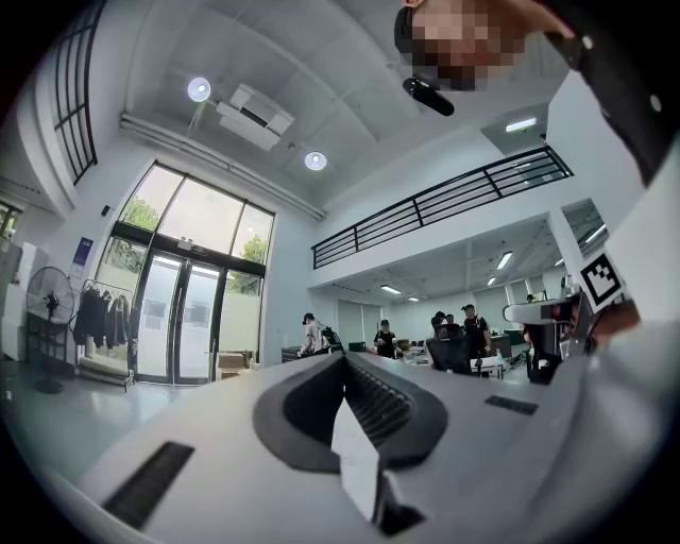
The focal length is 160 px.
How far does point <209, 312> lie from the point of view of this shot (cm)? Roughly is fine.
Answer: About 262 cm
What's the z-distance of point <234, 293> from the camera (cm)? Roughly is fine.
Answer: About 308 cm
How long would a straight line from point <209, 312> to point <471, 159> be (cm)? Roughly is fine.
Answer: About 605 cm
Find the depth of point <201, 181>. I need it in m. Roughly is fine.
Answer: About 2.85 m
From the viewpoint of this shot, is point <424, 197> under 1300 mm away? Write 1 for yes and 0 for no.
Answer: 0
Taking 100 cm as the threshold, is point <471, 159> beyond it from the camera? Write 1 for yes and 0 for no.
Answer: 1
